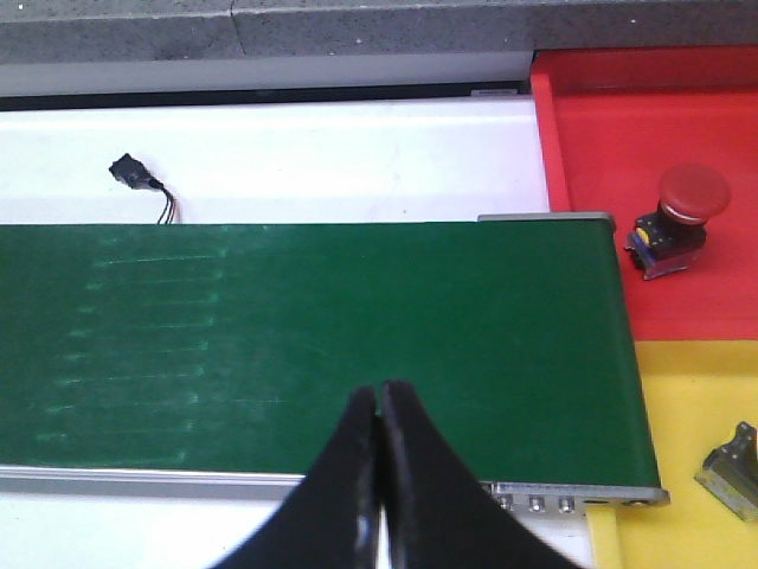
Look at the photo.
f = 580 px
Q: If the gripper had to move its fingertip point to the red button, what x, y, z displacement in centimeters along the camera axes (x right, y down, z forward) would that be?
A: (17.4, -7.5, 20.8)
